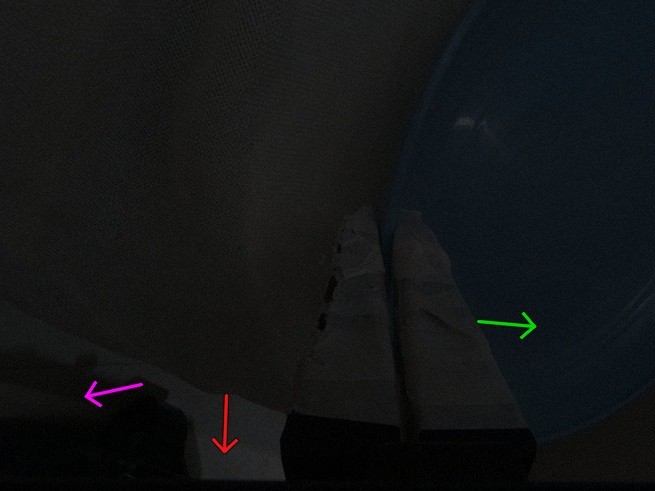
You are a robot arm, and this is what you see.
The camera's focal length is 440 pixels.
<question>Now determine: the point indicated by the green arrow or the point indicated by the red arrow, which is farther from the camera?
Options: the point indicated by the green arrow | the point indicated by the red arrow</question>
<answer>the point indicated by the red arrow</answer>
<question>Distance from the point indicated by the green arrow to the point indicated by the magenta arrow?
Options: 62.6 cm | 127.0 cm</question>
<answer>62.6 cm</answer>
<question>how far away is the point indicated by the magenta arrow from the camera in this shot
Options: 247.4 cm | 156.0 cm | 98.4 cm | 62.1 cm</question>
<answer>62.1 cm</answer>
